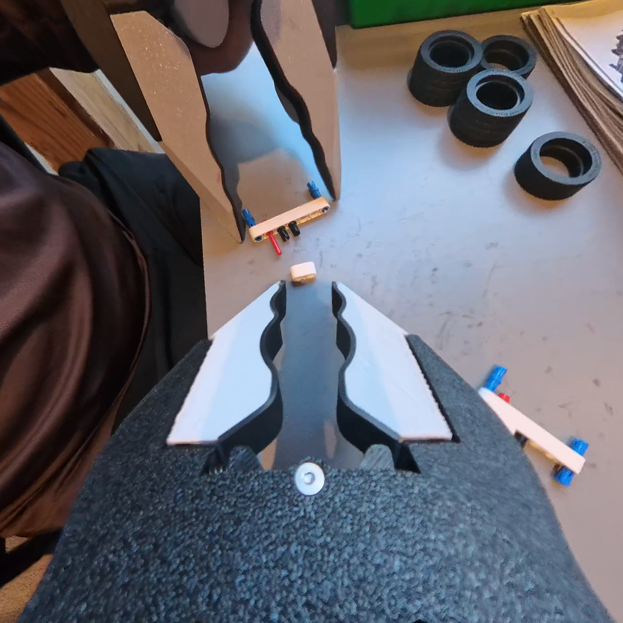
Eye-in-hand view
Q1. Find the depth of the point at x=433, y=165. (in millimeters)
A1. 184 mm

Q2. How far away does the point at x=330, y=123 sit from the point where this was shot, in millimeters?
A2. 142 mm

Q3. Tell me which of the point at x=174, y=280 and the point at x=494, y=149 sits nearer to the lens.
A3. the point at x=494, y=149

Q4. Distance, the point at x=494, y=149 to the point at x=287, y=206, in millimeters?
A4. 152 mm

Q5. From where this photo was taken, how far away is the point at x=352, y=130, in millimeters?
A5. 194 mm

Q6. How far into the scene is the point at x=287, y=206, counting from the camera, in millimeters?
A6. 180 mm

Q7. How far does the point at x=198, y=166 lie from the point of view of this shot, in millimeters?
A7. 133 mm

